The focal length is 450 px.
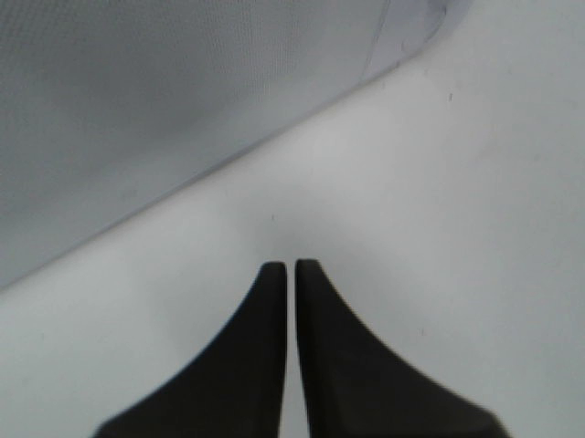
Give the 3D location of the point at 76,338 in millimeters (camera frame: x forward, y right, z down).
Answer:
(258, -121, 79)

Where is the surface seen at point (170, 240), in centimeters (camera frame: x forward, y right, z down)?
(27.6, -7.3, 2.5)

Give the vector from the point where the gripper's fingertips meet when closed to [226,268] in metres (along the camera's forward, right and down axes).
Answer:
(0.151, -0.039, 0.010)

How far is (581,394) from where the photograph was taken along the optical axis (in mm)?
257

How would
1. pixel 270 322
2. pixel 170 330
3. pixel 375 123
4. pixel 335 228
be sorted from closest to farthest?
1. pixel 270 322
2. pixel 170 330
3. pixel 335 228
4. pixel 375 123

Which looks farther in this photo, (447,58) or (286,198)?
(447,58)

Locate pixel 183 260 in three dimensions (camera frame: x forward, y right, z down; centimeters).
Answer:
(27.2, -6.5, 3.7)

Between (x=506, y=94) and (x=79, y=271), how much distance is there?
0.299 metres

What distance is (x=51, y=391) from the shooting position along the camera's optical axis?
249 millimetres

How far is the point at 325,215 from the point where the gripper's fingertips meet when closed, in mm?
165

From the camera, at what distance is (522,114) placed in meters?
0.308

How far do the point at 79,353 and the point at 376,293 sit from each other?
17.3 centimetres

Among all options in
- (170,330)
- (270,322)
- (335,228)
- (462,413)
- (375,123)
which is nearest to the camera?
(462,413)

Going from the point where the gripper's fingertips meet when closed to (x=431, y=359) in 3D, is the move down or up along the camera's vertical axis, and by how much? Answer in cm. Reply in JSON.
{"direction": "down", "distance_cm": 6.0}

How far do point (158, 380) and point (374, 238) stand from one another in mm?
149

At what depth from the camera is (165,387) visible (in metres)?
0.067

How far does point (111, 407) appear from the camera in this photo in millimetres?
248

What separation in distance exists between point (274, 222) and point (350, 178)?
0.057 metres

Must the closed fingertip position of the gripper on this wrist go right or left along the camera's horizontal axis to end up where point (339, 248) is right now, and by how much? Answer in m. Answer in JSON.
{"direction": "right", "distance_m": 0.030}

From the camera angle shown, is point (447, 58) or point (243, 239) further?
point (447, 58)

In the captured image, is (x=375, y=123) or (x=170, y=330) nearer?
(x=170, y=330)

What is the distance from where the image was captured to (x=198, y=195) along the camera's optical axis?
0.285 m

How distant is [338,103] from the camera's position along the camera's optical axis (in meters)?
0.308

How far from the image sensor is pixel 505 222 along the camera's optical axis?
0.285 meters

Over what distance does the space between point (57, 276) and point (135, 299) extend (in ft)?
0.159

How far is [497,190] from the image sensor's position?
29.1cm
